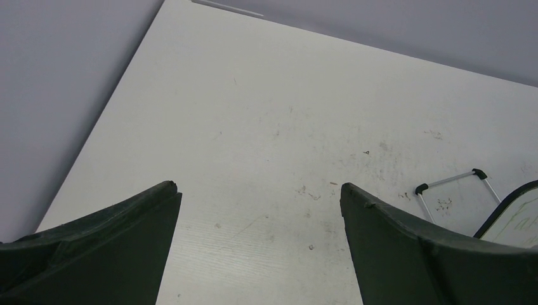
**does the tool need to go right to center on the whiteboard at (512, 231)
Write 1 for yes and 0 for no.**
1

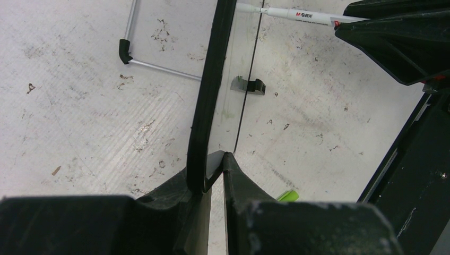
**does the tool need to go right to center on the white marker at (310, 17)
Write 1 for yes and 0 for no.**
1

